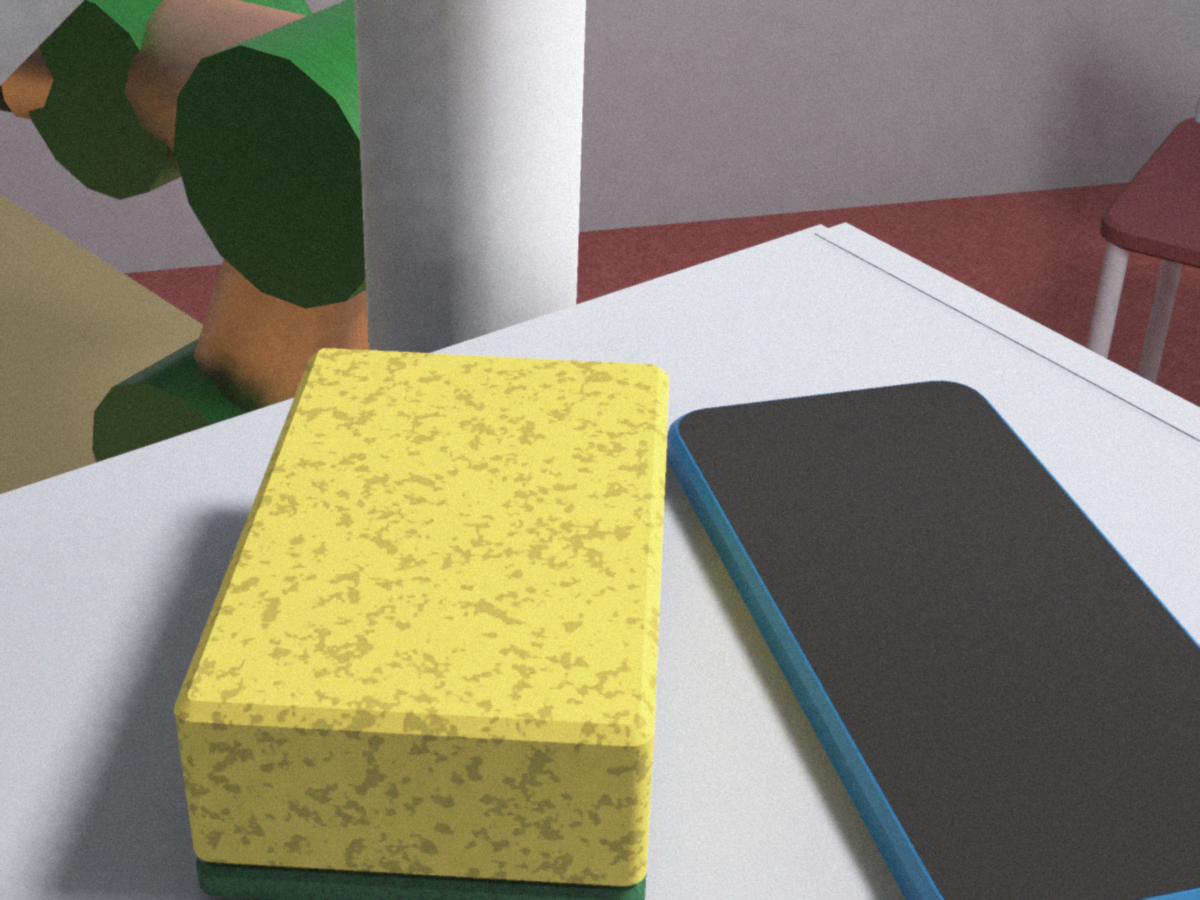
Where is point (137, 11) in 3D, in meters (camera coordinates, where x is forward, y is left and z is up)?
(0.779, 0.205, 0.195)

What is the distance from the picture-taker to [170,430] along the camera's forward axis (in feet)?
2.356

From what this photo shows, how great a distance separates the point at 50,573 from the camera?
0.318m

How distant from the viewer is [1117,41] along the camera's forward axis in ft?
10.393

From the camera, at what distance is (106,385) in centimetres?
98.5

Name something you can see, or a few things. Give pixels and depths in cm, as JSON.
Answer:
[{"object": "sponge", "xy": [437, 638], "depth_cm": 24.8}]

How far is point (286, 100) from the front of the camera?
59.6 cm

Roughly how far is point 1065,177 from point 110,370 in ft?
8.574

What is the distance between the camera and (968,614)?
30.1 cm

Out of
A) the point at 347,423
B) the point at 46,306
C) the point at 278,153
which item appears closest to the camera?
the point at 347,423

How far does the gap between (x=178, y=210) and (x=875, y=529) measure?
8.877 feet

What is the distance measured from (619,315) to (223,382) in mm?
344

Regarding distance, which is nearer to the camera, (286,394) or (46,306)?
(286,394)

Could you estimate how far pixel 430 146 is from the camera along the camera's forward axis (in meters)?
0.400

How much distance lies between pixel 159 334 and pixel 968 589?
80.2cm

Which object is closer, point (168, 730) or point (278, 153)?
point (168, 730)

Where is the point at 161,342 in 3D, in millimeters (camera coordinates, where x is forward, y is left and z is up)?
(1027, 256, 63)

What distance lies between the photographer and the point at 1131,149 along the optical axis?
3301mm
